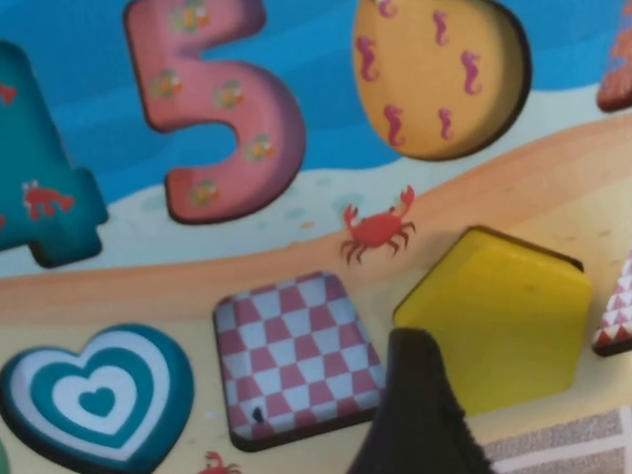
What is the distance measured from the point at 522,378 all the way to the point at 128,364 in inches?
3.02

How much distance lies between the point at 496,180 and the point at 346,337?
0.042 m

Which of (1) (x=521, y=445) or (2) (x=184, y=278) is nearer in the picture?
(2) (x=184, y=278)

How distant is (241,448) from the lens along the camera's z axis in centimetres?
13.6

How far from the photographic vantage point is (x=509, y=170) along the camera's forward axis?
0.402 feet

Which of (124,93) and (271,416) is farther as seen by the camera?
(271,416)

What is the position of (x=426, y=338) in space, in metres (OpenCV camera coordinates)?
(0.018, 0.017, 0.108)

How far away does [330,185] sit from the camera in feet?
0.401

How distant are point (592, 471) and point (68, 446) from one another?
11.4 centimetres

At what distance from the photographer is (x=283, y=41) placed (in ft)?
0.373

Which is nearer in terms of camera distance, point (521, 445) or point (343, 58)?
point (343, 58)

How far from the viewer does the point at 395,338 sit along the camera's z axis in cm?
11.0

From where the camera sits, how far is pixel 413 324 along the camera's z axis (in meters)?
0.123

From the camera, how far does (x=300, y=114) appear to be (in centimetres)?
11.8

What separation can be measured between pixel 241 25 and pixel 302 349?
0.063 meters

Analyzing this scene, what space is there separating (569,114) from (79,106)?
0.087 metres

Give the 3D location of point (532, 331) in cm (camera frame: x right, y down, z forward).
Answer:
(4.1, 1.8, 12.4)

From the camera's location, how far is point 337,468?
13.9cm

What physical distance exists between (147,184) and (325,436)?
0.063 m

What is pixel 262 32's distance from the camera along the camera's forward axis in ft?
0.371

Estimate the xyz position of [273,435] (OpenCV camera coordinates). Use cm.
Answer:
(-0.9, 4.1, 13.6)
